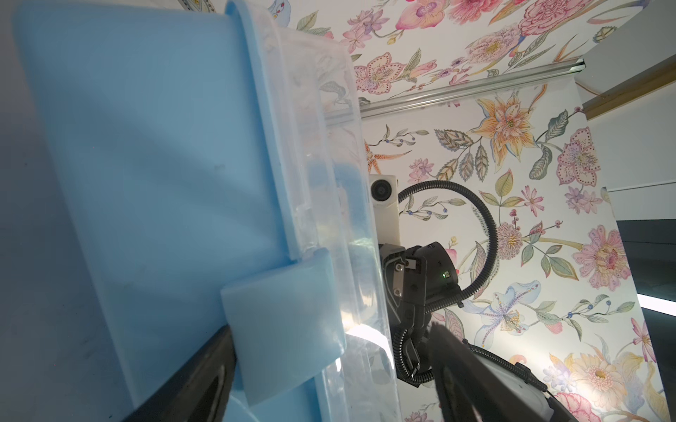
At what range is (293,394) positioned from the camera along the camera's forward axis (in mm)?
107

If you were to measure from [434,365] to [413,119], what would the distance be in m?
0.772

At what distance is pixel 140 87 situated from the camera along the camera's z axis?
3.33 inches

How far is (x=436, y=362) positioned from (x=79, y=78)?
0.508 feet

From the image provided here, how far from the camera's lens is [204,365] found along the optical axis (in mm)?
72

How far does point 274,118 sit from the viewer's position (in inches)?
4.02

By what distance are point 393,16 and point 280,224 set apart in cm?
50.3

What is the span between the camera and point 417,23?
1.559 feet

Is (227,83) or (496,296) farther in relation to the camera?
(496,296)

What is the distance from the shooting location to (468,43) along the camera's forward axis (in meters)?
0.567

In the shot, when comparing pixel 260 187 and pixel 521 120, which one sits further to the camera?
pixel 521 120

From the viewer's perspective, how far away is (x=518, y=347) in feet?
2.234

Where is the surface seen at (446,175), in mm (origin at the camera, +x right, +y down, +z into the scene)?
(349, -87, 738)

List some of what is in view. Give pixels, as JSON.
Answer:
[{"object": "blue latch", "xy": [281, 321]}]

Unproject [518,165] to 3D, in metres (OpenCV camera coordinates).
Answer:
(0.567, -0.115, 0.729)

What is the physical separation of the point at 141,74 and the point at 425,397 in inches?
34.88

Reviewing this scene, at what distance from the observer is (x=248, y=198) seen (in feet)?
0.331
